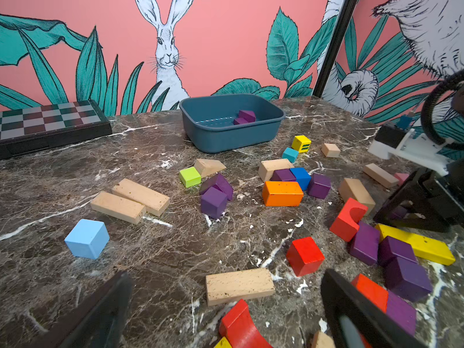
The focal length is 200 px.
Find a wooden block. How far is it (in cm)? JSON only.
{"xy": [248, 284], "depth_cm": 21.4}
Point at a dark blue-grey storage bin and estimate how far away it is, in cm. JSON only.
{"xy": [213, 132], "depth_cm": 39.4}
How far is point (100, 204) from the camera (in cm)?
27.5
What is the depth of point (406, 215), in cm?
28.4
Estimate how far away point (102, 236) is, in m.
0.236
